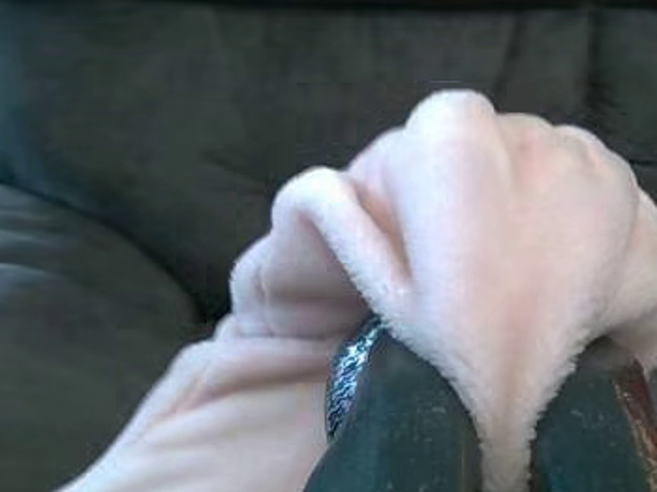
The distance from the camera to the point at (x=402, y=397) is 2.6 in.
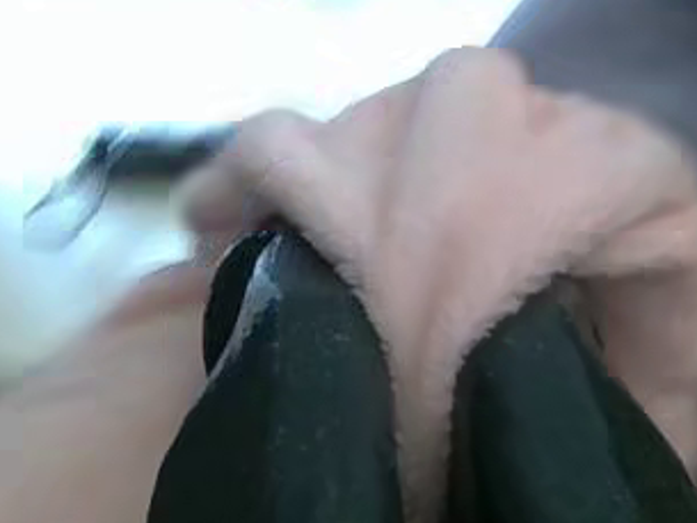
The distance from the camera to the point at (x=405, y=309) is 2.8 in.
